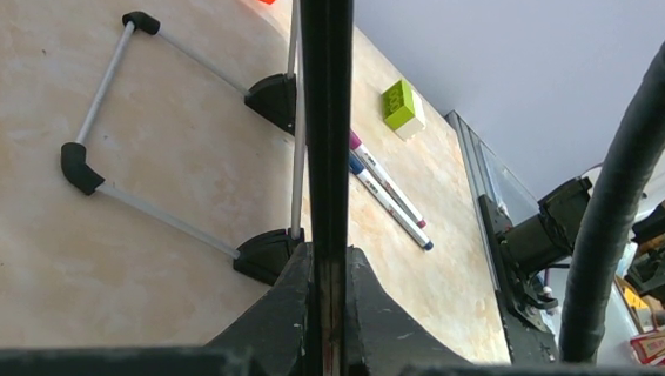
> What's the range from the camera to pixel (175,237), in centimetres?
It's about 26.0 centimetres away.
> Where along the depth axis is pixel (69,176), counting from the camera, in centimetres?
Looks like 22.9 centimetres.
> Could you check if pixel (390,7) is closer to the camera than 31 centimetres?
No.
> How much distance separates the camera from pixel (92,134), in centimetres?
That's 25.6 centimetres.
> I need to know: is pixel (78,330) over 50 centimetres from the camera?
No.
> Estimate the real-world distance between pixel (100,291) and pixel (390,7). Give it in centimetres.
That's roughly 66.4 centimetres.
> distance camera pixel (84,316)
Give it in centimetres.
Close to 20.2 centimetres.
